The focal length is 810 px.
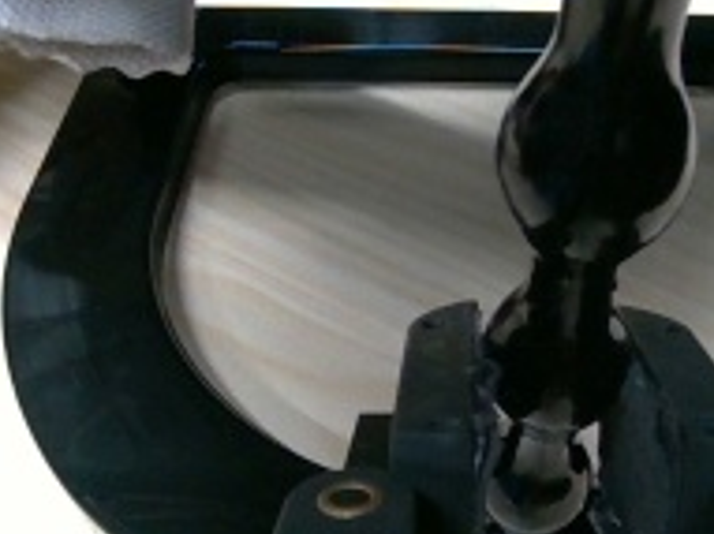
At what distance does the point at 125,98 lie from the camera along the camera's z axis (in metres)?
0.279

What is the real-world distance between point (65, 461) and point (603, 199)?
0.498 feet

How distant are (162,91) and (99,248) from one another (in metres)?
0.072

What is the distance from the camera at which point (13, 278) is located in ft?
0.748

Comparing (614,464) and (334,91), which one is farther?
(334,91)

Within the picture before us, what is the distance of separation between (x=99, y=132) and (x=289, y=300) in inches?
3.31

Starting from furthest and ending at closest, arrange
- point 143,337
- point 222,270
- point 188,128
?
point 188,128 > point 222,270 > point 143,337

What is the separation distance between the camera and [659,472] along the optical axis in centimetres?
7.8

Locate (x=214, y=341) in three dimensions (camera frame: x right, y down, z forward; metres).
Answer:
(-0.038, 0.021, 0.228)

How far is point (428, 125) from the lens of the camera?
285mm

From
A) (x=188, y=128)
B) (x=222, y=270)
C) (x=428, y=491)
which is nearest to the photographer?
(x=428, y=491)

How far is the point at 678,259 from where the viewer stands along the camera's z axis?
23.7 centimetres

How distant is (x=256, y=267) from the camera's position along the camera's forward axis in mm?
247

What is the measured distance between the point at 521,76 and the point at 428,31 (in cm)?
3.7

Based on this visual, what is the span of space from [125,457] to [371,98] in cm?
16.1

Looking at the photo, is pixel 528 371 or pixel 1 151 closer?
pixel 528 371

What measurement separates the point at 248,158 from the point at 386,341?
9.0 centimetres

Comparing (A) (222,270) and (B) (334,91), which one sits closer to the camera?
(A) (222,270)

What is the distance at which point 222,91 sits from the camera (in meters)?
0.302

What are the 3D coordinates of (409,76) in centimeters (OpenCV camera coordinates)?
(2.0, -6.9, 30.0)

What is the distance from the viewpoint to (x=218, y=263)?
0.815ft

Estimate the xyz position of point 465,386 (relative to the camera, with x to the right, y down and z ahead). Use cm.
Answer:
(1.2, 1.3, 8.5)

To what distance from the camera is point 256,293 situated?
23.9 centimetres
